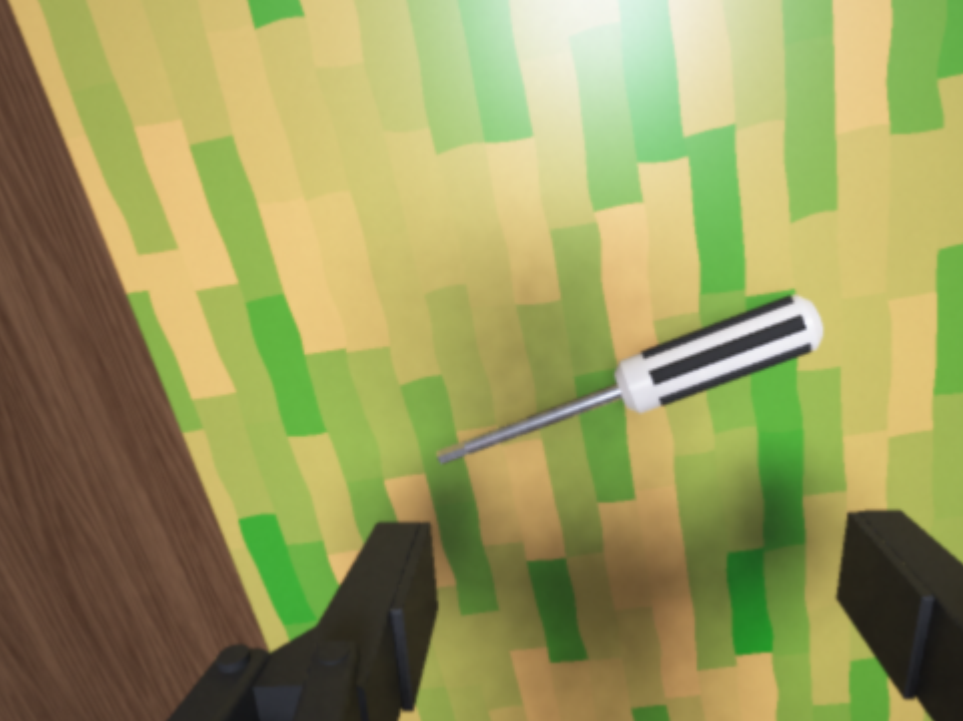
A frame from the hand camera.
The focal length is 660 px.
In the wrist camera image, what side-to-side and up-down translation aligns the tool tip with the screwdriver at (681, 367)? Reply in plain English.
It needs 20 mm right and 26 mm up.

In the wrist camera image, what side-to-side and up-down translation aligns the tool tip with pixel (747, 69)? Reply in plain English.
It needs 36 mm right and 108 mm up.

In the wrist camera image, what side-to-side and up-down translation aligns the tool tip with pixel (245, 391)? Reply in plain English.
It needs 121 mm left and 11 mm up.

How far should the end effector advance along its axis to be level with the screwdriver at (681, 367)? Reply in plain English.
60 mm.

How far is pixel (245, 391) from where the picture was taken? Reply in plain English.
221 mm from the camera.

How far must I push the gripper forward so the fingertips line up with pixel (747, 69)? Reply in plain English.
Pixel (747, 69): 76 mm.

